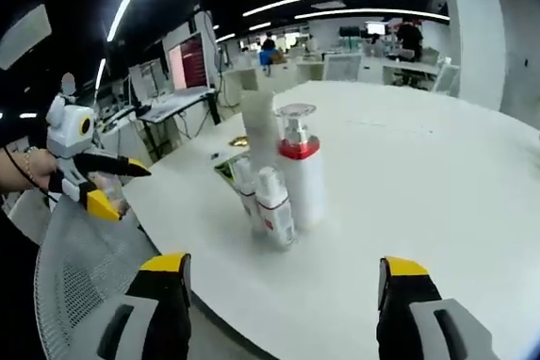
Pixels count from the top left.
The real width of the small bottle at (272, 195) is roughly 33 mm.
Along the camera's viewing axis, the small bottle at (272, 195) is 201 mm out.
